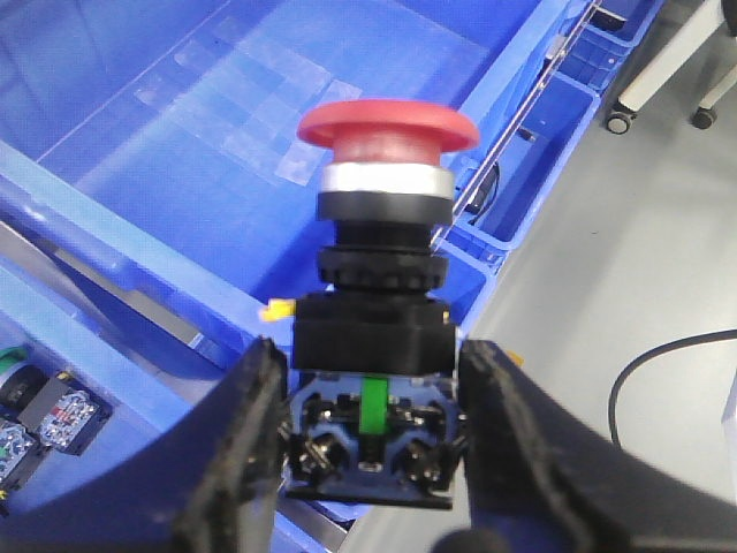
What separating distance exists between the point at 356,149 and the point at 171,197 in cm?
40.0

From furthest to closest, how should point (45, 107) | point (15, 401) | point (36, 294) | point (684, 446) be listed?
point (684, 446) → point (45, 107) → point (15, 401) → point (36, 294)

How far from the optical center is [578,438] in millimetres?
79

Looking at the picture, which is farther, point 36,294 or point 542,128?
point 542,128

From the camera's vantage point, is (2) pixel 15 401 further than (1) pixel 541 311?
No

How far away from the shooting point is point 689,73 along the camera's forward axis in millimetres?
1780

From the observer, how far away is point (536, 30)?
389 millimetres

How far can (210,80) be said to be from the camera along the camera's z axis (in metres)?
0.534

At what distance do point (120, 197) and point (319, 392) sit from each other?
0.410 m

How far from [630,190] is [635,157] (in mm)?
126

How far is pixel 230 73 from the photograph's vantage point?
541mm

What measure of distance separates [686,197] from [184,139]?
1455mm

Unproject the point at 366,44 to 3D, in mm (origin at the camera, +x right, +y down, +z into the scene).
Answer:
(-3, -212, 582)

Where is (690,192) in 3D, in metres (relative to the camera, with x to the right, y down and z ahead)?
(0.870, -0.157, 1.545)

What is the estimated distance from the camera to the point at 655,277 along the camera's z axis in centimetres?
141.3

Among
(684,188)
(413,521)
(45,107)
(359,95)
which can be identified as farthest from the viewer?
(684,188)

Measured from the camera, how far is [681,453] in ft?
3.959

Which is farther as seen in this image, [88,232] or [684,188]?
[684,188]

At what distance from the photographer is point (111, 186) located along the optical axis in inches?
18.44

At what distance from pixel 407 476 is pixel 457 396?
0.018m

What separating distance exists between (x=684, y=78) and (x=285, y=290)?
1776 mm

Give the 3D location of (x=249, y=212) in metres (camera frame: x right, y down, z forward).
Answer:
(-0.102, -0.032, 0.478)

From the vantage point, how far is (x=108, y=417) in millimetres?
383
